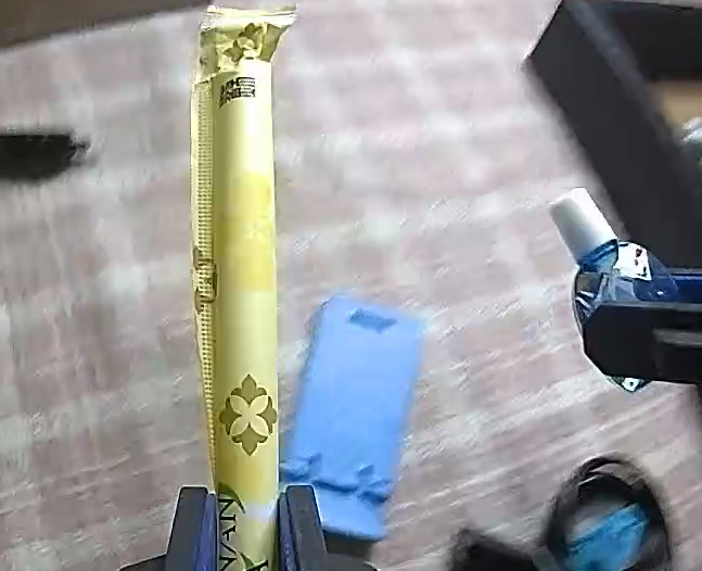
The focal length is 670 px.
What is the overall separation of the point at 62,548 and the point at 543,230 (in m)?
0.21

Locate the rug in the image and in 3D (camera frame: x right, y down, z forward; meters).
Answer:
(65,314), at (-0.091, 0.009, 0.201)

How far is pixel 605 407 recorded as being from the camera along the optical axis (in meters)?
0.24

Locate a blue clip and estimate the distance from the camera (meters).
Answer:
(602, 553), 0.189 meters

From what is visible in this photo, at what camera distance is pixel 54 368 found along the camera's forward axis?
192 mm

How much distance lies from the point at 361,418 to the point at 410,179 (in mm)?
99

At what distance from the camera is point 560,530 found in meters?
0.20

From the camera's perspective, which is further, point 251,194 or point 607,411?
point 607,411

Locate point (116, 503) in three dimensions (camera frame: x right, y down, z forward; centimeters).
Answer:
(-6.8, 6.4, 18.1)

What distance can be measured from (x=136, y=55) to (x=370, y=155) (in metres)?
0.10

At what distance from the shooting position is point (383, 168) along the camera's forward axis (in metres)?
0.26

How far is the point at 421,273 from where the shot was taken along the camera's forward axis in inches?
9.43

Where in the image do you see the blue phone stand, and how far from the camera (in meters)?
(353,422), 0.205 meters

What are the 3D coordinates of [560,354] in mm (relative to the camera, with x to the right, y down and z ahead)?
(79, 25, 241)

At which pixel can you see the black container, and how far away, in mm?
(618, 108), 256 mm

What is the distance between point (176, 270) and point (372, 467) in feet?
0.30

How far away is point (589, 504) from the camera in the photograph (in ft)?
0.69

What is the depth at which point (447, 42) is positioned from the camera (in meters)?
0.30

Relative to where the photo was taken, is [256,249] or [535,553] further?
[535,553]

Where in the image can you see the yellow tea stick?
(239, 357)

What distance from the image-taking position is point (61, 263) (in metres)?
0.21

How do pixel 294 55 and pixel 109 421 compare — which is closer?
pixel 109 421
